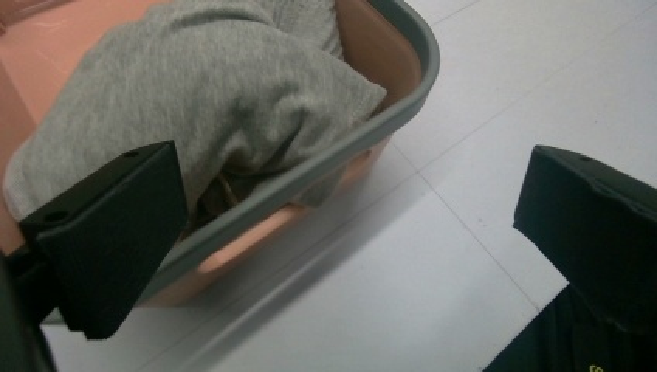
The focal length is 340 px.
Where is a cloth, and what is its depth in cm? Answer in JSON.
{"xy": [209, 93], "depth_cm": 12.1}
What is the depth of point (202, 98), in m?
0.121
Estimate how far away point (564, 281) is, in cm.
20.1
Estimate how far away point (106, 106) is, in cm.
12.2
